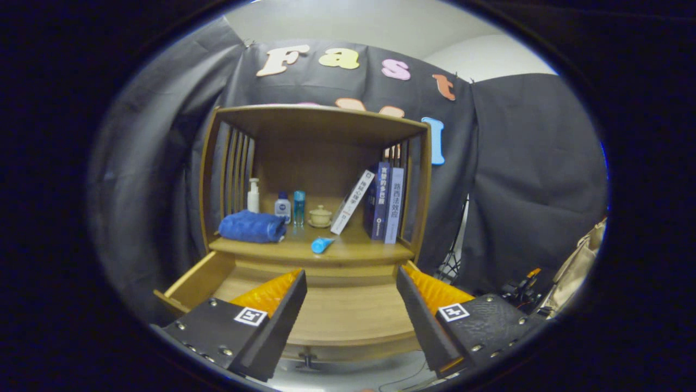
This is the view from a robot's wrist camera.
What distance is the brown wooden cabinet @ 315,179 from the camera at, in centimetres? The camera is 69.8 cm from the brown wooden cabinet @ 315,179.
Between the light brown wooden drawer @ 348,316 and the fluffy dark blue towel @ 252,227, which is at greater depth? Farther: the fluffy dark blue towel
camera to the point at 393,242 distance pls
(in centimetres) Maybe 51.6 cm.
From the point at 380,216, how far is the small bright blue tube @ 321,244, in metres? They're about 0.213 m apart.
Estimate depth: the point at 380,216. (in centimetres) Looks like 53.5 cm.
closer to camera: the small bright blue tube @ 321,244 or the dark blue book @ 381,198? The small bright blue tube is in front.
